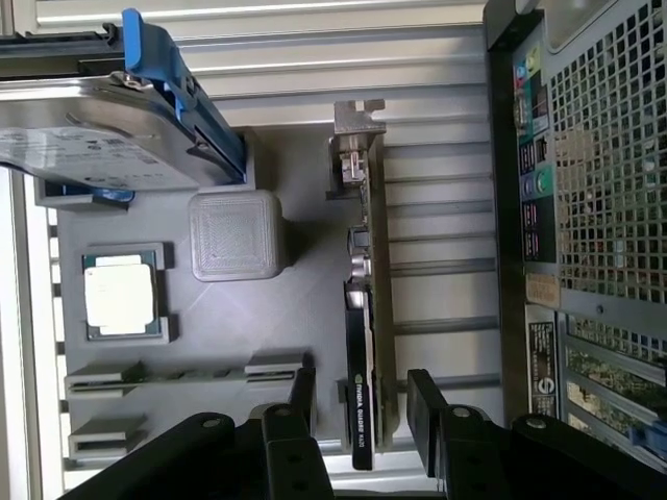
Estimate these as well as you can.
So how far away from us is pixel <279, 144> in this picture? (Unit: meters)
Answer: Maybe 0.270 m.
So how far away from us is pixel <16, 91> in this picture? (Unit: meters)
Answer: Maybe 0.123 m.
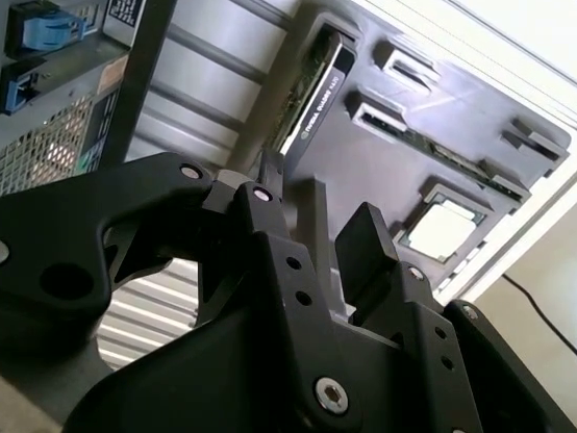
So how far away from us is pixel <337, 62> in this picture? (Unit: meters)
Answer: Maybe 0.200 m.
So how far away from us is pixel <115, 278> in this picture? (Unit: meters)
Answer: Maybe 0.095 m.
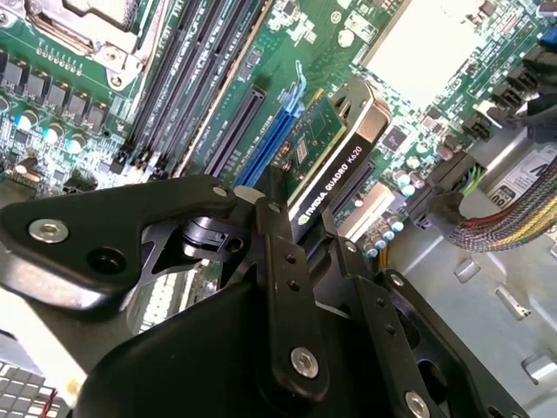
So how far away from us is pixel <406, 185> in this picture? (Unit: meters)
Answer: Maybe 0.223 m.
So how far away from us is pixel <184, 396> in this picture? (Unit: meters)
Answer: Maybe 0.055 m.
